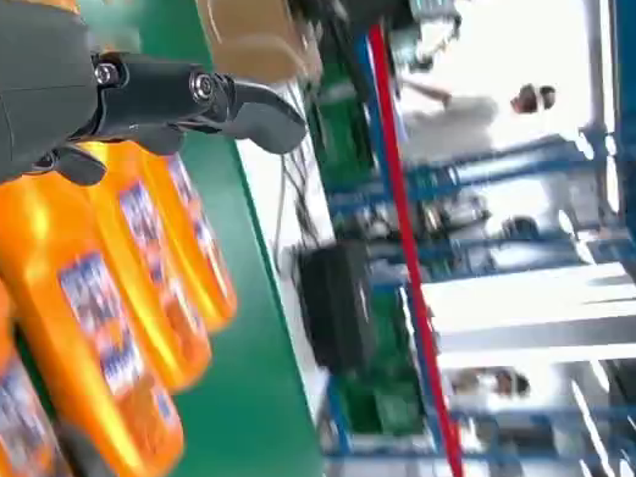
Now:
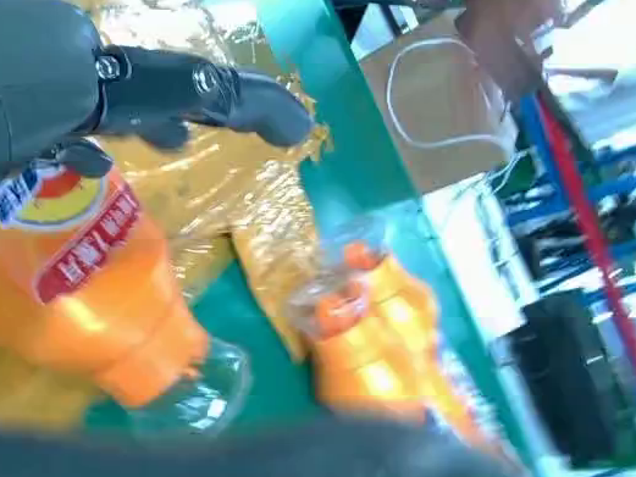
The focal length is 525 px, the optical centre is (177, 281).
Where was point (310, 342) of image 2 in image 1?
hidden
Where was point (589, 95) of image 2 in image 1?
[426, 115]
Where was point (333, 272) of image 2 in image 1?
hidden
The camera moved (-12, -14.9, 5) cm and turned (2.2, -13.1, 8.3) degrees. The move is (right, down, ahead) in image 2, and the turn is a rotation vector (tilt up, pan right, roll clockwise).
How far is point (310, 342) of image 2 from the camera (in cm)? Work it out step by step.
In image 1: hidden, so can't triangulate
Depth ≈ 35.9 cm
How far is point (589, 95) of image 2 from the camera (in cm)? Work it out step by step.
In image 1: (426, 115)
Lens distortion: too large to triangulate
Depth ≈ 242.2 cm
